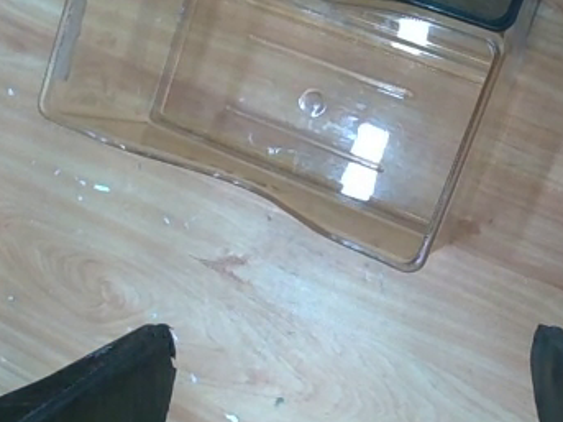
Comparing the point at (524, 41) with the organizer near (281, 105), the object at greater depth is the organizer near (281, 105).
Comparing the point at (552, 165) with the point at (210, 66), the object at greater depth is the point at (210, 66).
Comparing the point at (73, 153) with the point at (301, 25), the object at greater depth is the point at (73, 153).
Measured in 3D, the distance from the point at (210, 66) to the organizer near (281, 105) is 3.9 centimetres.
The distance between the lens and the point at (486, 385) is 28.0 centimetres.
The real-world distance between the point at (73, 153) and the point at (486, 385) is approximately 22.3 centimetres.
